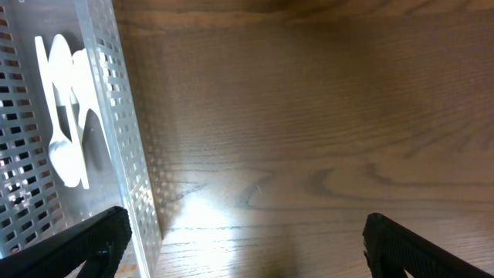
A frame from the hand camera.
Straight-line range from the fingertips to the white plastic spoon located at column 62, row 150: 275mm.
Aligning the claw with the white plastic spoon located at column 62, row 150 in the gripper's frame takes 205mm left and 58mm down.
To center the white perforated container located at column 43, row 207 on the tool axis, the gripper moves 219mm left and 109mm down.
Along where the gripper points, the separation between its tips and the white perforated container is 140mm.
